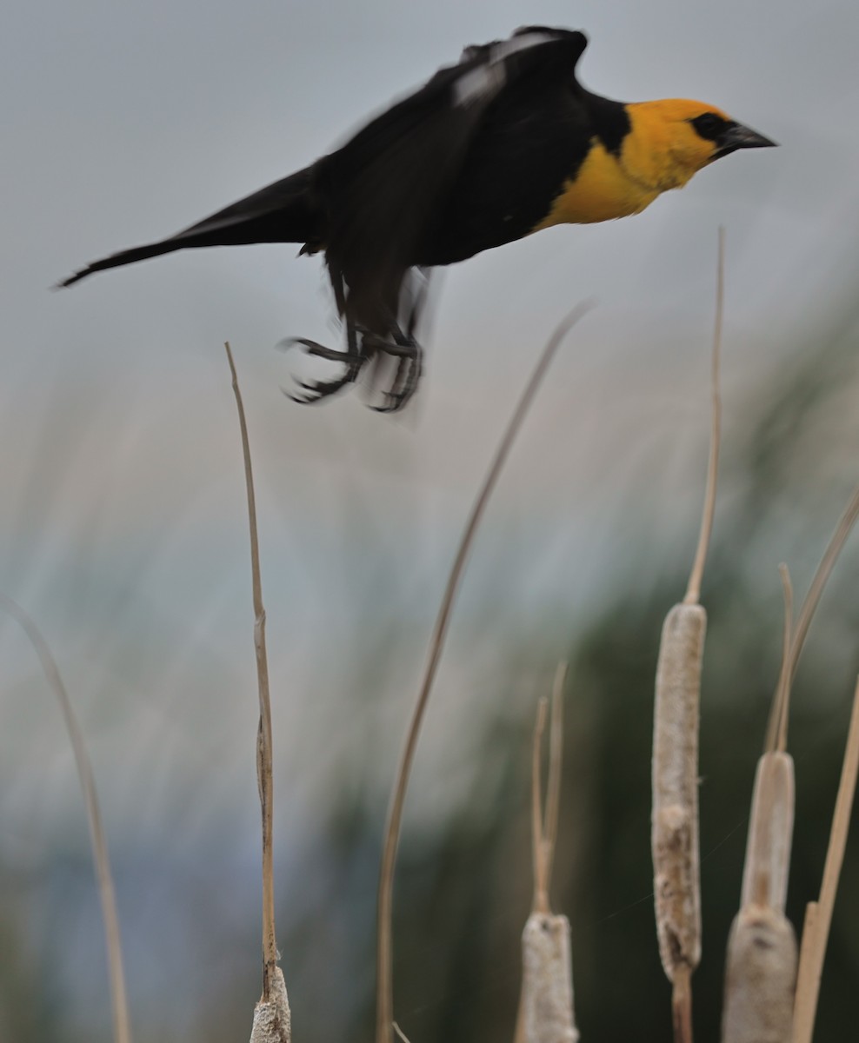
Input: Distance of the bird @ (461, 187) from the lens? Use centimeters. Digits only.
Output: 63.1
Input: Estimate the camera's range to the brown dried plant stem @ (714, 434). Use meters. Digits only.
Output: 0.579
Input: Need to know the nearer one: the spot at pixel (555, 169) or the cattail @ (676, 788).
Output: cattail @ (676, 788)
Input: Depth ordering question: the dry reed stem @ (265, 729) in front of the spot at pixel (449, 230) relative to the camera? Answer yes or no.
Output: Yes
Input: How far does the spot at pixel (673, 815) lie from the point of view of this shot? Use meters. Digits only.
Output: 0.529
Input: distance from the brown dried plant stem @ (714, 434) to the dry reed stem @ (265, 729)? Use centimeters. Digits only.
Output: 18.4
